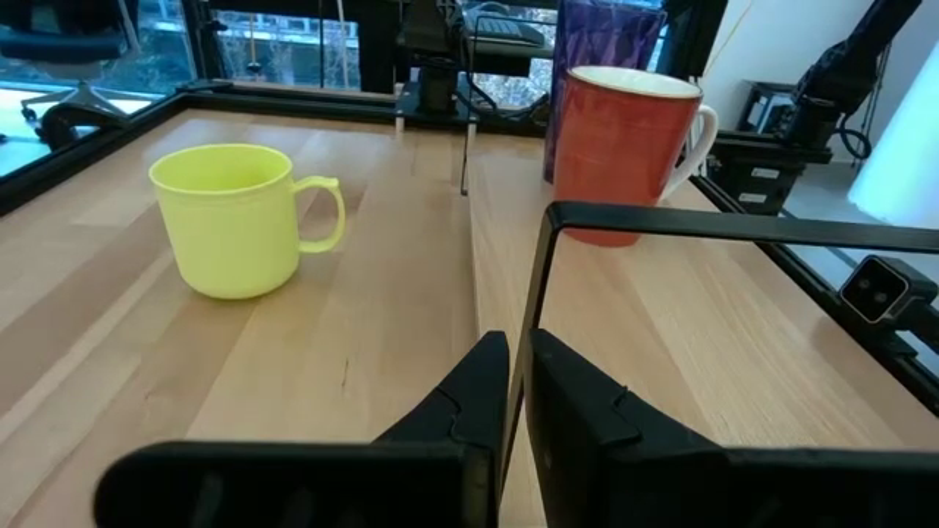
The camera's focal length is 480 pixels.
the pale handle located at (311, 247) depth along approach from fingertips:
28.3 cm
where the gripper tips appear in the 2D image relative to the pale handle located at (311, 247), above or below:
below
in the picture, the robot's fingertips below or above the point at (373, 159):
below
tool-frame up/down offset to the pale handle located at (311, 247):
6.4 cm down
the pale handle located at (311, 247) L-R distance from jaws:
14.7 cm to the left
